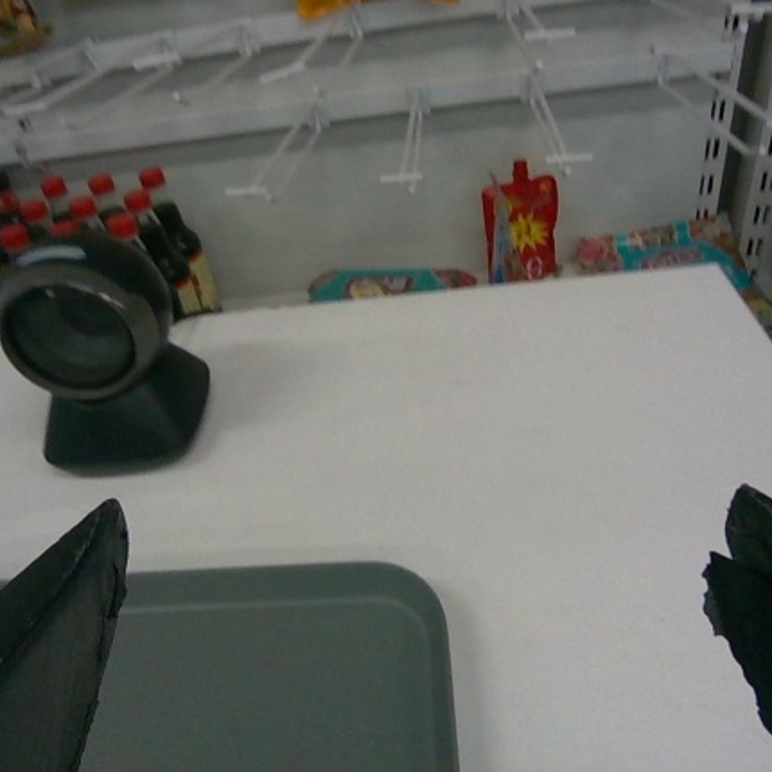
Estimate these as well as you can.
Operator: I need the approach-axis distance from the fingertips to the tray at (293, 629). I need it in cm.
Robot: That'd be 13.9 centimeters.
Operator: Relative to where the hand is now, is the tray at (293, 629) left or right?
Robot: My answer: left.
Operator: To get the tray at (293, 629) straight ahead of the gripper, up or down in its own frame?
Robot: Shift down.
